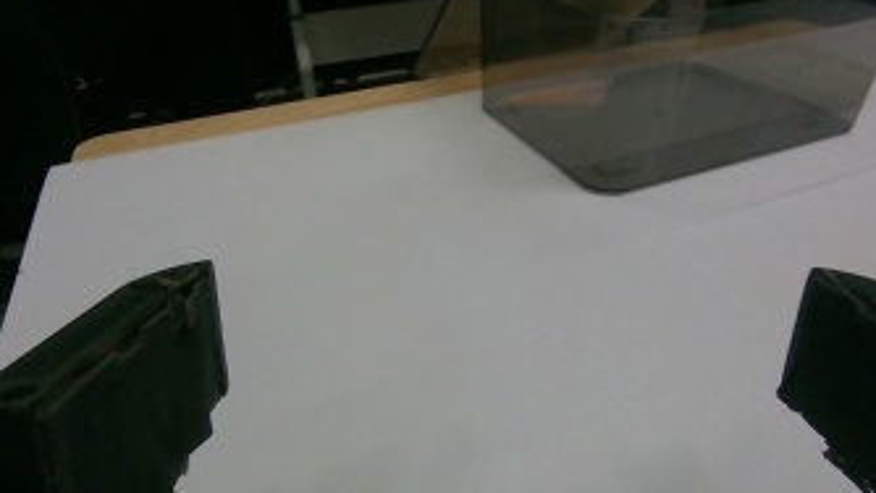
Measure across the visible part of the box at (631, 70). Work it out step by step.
Real size ≈ 25.1 cm
Edge pixels: (483, 70), (874, 70)
Apparent size = 874 - 483 = 391 px
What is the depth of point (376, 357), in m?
0.232
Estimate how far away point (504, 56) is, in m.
0.378
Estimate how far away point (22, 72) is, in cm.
111.9
